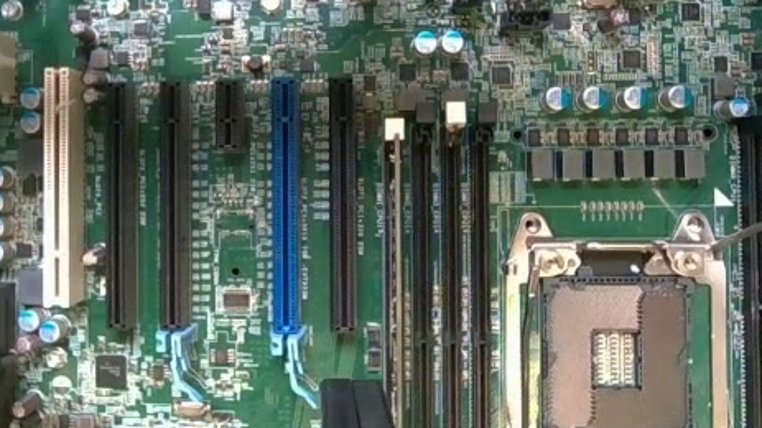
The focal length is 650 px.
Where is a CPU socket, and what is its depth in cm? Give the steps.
Position in the image: (616, 356)
Edge pixels: (502, 349), (728, 349)
Size in the image = 728 − 502 = 226 px
True size ≈ 7.8 cm
Distance = focal length × true size ÷ size in the image = 650 × 7.8 ÷ 226 = 22.4 cm
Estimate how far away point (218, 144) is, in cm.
23.1
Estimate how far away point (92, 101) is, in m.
0.234
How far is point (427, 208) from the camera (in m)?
0.232
